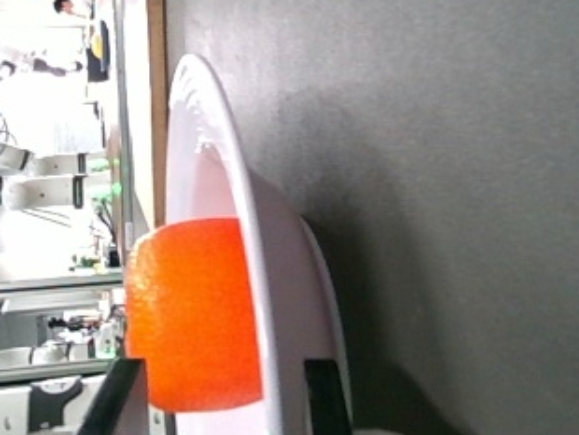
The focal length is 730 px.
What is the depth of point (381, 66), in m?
0.174
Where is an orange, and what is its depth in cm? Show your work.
Position in the image: (193, 325)
Endpoints: (177, 222), (199, 409)
Size in the image = √((199 - 177)² + (409 - 222)²) = 188 px
Physical size ≈ 5.4 cm
Depth = focal length × physical size / size in the image = 730 × 5.4 / 188 = 21.0 cm
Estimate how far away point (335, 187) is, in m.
0.211
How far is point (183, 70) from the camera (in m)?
0.253
